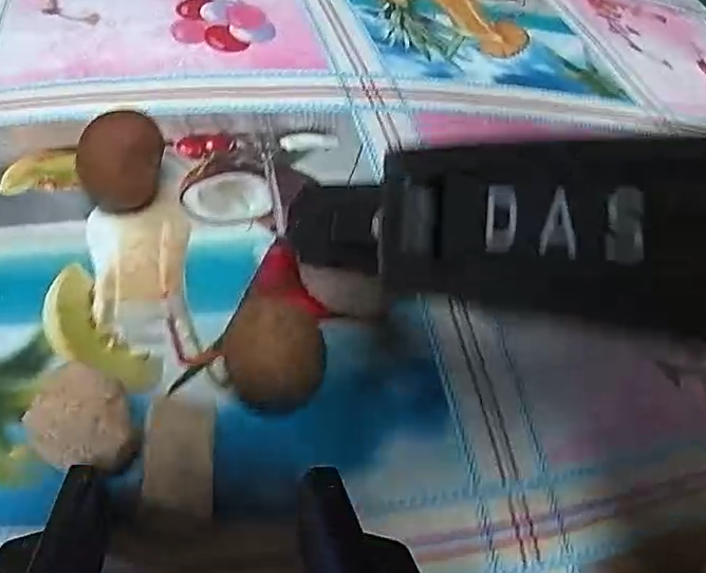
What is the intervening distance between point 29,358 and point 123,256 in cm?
3.7

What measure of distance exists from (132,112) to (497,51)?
6.78 inches

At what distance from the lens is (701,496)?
153 millimetres

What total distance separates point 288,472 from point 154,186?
0.267 feet

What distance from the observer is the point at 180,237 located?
16.5 centimetres

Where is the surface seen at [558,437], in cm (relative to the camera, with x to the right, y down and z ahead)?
(5.2, 3.6, 15.4)

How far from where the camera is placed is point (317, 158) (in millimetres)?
195

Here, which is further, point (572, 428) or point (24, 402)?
point (572, 428)

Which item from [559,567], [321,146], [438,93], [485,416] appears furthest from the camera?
[438,93]

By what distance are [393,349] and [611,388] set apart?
0.208 ft

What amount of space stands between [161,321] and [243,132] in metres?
0.07

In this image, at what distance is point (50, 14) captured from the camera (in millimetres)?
223

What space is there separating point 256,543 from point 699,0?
19.94 inches

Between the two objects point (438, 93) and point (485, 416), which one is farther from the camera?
point (438, 93)

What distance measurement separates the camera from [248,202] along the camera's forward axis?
17.7 centimetres

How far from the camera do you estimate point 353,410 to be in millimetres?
146

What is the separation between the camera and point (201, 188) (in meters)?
0.18

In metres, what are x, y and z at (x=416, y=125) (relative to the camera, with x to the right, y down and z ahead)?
(0.023, -0.054, 0.216)

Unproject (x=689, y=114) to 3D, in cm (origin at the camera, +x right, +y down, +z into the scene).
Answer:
(16.9, -8.3, 28.3)

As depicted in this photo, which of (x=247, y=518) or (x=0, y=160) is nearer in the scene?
(x=247, y=518)

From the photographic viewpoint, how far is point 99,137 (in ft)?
0.49

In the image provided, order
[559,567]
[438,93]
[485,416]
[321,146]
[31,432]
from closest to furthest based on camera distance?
[31,432], [559,567], [485,416], [321,146], [438,93]

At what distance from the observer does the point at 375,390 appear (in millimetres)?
150
